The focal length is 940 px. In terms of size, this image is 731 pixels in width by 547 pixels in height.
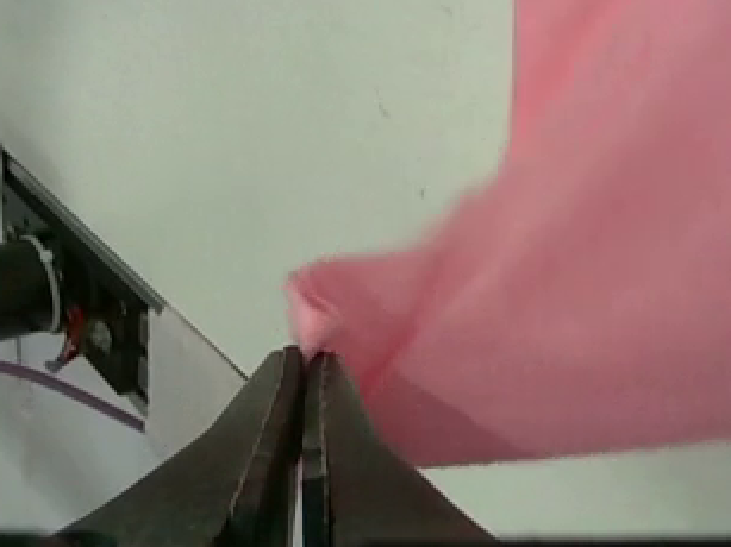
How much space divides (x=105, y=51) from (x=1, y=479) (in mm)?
515

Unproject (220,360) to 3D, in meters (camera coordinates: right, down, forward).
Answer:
(-0.073, 0.043, 0.464)

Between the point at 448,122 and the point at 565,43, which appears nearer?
the point at 565,43

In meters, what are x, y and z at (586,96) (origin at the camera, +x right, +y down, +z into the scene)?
(0.058, -0.046, 0.244)

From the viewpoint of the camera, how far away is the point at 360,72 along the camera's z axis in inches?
13.29

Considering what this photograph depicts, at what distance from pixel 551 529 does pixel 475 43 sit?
0.523ft

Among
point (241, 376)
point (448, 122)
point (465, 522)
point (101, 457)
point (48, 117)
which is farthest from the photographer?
point (101, 457)

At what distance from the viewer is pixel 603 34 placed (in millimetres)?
240

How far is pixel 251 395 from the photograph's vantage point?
119 mm

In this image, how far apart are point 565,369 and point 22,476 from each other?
0.678 meters

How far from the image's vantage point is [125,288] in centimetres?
53.3

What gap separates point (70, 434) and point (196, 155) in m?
0.321

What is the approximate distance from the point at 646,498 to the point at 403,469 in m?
0.202

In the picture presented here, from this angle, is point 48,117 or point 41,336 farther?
point 41,336

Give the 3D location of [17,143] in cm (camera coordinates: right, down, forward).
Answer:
(-24.1, -9.0, 63.8)

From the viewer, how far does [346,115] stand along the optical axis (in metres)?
0.349

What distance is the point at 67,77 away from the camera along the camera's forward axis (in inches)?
21.55

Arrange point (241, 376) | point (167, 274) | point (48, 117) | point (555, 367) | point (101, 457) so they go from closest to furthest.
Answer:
point (555, 367) → point (241, 376) → point (167, 274) → point (48, 117) → point (101, 457)

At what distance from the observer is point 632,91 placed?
0.231 metres

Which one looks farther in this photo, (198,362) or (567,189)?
(198,362)

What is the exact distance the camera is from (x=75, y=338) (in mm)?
599

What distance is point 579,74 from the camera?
24.7cm

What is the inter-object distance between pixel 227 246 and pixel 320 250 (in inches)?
2.89
